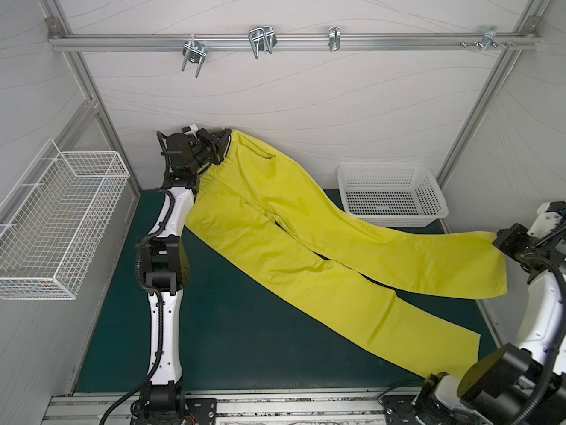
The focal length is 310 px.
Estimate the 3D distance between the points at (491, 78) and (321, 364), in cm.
94.3
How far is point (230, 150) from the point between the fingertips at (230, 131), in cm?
5.7
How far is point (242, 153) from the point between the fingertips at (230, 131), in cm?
7.5
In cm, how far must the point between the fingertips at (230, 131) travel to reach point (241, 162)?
9.9
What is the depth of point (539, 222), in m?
0.662
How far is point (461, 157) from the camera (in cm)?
110.8
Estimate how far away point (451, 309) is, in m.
0.935
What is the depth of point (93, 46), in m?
0.802
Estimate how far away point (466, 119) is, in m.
1.034
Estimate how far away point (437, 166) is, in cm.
119.2
